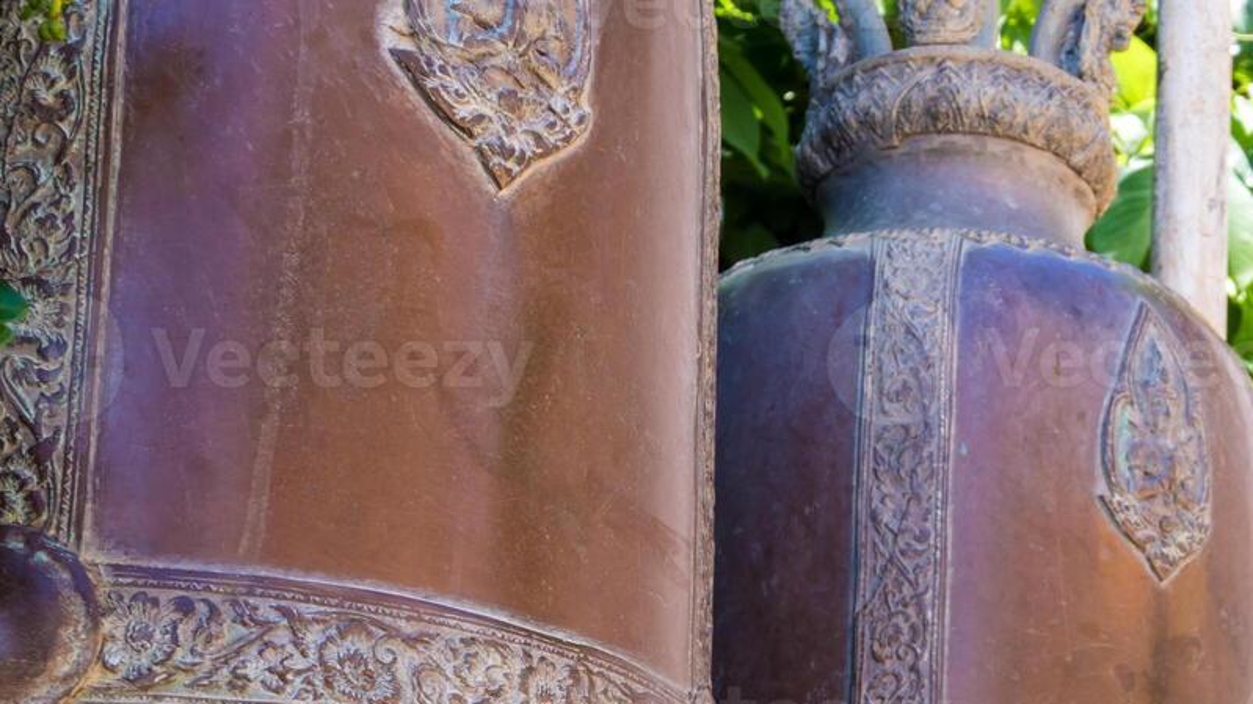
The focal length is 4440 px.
gripper opening for the embossed medallion at column 1156, row 450 (feet) = 0.2
the embossed medallion at column 1156, row 450 distance from viewpoint (feet) = 8.0
the embossed medallion at column 1156, row 450 overall length (feet) = 0.5
depth reading for the bell body at column 991, row 682 (feet) = 7.8
